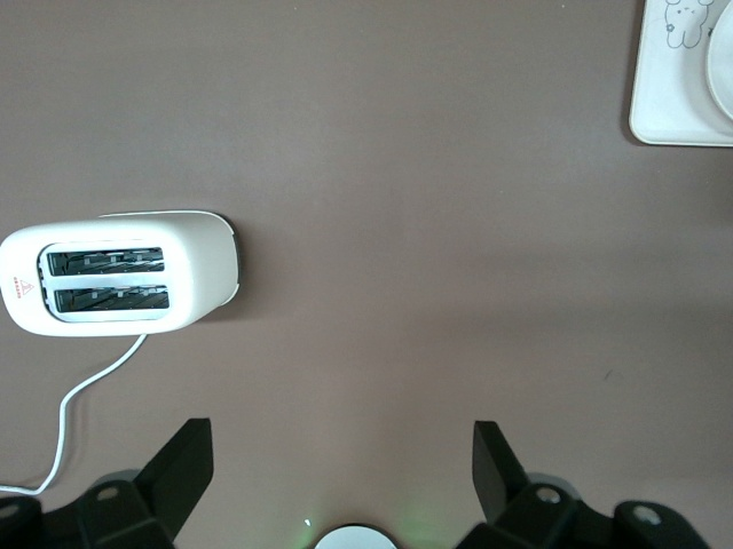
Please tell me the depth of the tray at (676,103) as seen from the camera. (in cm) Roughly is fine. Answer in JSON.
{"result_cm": 58}
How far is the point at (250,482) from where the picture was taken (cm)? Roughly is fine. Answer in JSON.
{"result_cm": 70}
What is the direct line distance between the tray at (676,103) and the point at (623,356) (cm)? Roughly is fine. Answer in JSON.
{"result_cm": 35}
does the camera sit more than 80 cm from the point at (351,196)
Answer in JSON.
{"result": false}
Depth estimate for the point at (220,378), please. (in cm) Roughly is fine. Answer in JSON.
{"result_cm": 67}
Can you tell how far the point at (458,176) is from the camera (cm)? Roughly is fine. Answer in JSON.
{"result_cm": 61}
